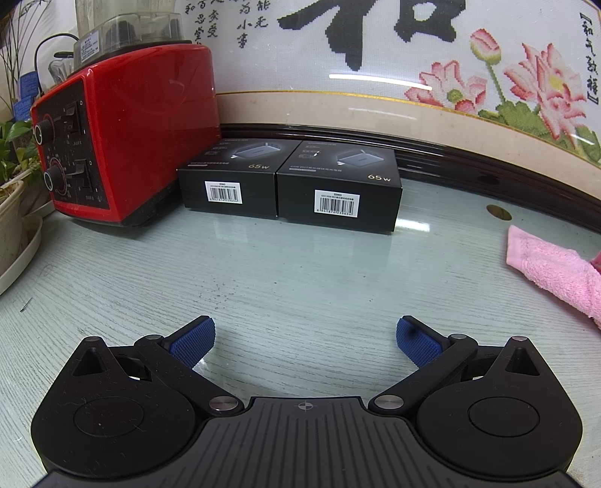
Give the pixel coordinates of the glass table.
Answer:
(301, 270)

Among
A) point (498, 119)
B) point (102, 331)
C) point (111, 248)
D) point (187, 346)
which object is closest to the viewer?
point (187, 346)

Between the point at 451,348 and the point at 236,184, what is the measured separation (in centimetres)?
20.5

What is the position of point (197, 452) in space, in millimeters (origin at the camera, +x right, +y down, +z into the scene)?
(-21, 38, 41)

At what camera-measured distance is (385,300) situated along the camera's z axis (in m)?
0.17

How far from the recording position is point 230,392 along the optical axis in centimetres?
12.7

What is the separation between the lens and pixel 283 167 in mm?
224

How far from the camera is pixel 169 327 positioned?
15.6 cm

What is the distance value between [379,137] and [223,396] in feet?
1.04

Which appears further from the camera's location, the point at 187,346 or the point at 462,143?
the point at 462,143

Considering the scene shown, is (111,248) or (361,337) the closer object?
(361,337)

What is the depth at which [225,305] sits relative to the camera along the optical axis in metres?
0.17

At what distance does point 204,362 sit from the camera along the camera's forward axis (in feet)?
0.46

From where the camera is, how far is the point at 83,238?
9.11 inches

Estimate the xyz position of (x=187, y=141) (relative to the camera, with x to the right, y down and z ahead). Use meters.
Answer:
(-0.122, -0.115, 0.252)

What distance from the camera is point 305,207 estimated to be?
22.8 centimetres

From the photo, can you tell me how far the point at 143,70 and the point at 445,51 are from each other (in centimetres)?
32.1

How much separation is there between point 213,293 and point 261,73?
0.976 ft
